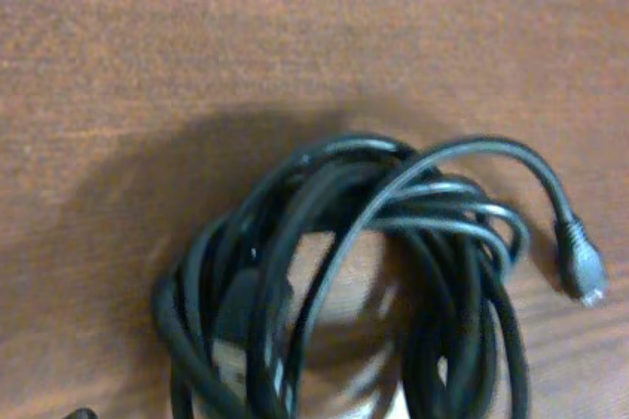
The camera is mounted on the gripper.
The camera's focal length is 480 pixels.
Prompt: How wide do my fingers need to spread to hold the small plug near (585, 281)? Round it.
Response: Somewhere near 0.02 m.

